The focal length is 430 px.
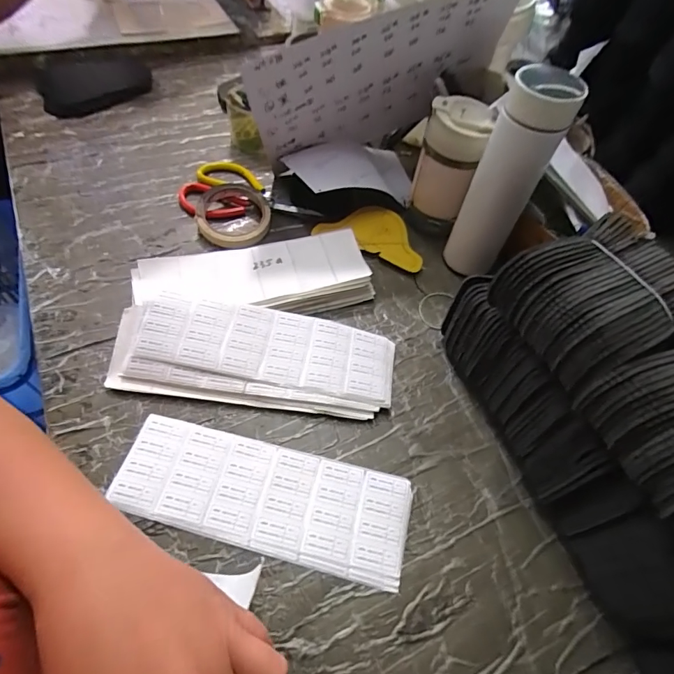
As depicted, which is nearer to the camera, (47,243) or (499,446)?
(499,446)

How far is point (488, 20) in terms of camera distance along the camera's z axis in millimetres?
492

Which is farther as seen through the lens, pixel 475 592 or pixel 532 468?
pixel 532 468

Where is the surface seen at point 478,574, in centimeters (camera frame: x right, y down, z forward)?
(11.9, 20.0, 36.0)

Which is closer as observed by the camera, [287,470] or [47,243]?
[287,470]

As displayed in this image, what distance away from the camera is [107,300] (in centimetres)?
48.0

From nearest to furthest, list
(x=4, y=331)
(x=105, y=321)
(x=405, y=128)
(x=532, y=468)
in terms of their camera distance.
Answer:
(x=532, y=468), (x=105, y=321), (x=405, y=128), (x=4, y=331)

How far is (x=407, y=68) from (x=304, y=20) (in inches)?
10.87

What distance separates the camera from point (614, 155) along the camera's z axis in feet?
2.128

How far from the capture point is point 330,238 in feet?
1.747

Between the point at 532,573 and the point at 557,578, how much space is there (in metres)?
0.021

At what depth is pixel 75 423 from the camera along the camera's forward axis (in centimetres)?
39.9

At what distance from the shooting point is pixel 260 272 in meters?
0.497

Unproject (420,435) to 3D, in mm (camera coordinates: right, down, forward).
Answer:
(83, 98, 427)

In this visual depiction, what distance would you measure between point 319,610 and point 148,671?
16.2cm

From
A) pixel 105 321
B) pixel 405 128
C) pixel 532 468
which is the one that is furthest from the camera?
pixel 405 128

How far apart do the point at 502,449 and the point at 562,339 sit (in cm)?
15.1

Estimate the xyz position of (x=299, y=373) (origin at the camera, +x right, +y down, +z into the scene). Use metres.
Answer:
(-0.038, 0.037, 0.433)

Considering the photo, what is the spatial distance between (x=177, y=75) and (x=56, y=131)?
0.237 m

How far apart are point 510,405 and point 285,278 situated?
0.903ft

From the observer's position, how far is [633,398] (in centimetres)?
28.6

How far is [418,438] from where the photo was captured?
0.424m

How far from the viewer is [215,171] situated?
2.038ft
